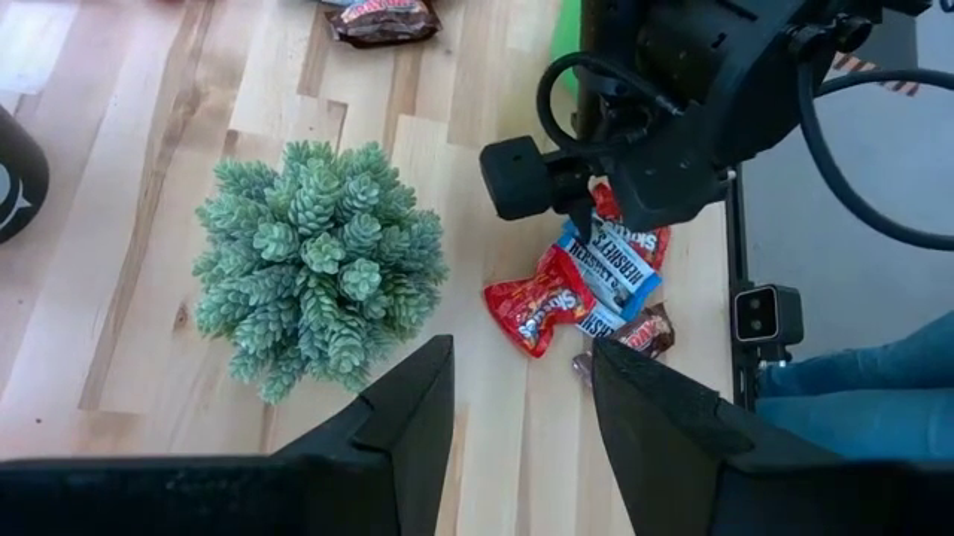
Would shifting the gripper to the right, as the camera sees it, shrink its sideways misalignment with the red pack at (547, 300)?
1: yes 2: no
1
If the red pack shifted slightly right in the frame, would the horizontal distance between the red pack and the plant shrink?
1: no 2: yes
1
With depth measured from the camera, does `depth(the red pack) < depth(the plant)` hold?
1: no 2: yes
1
